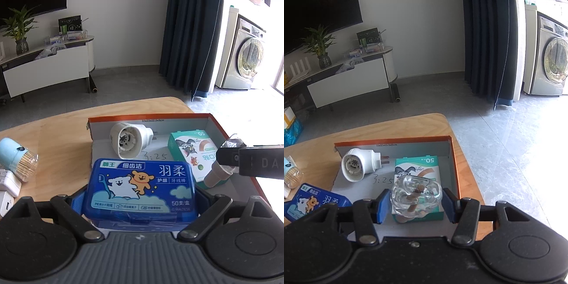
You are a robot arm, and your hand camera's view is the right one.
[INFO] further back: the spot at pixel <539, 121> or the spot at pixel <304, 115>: the spot at pixel <304, 115>
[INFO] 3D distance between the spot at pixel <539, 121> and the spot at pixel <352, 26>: 66.9 inches
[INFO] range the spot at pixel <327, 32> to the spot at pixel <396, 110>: 37.6 inches
